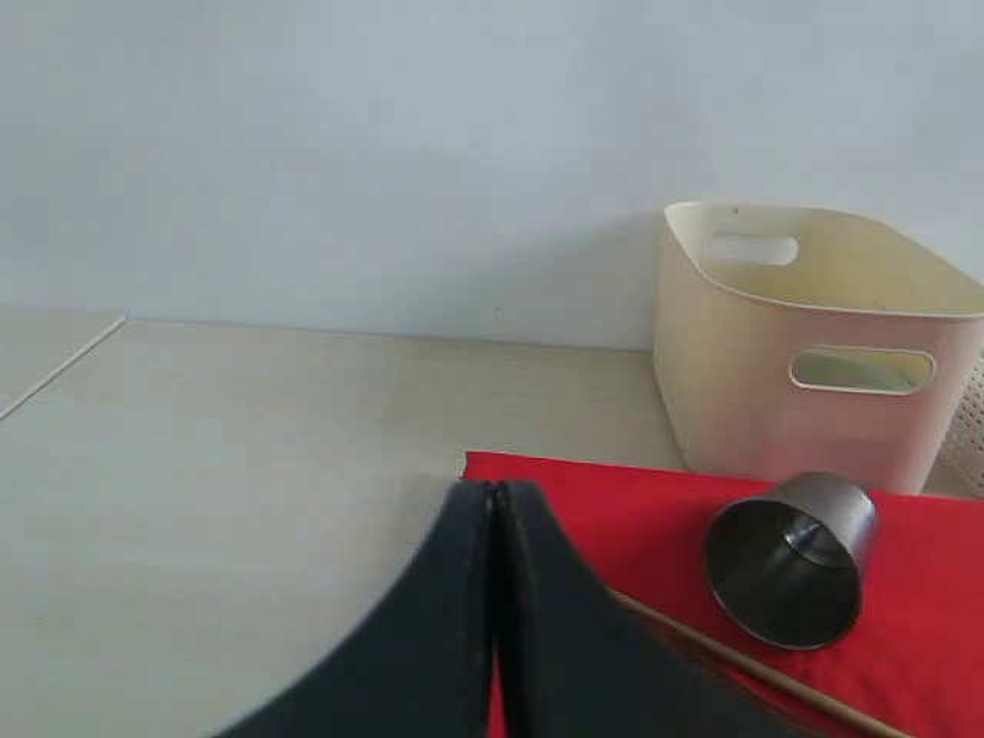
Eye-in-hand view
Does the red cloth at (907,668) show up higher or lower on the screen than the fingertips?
Lower
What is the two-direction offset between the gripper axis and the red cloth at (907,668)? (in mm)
Right 190mm, down 194mm
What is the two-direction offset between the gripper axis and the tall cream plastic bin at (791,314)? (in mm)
Right 166mm, down 66mm
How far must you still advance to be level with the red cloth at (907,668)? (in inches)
About 6.8in
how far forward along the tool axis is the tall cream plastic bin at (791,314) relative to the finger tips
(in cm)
About 29.9cm
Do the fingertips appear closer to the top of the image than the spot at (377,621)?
Yes
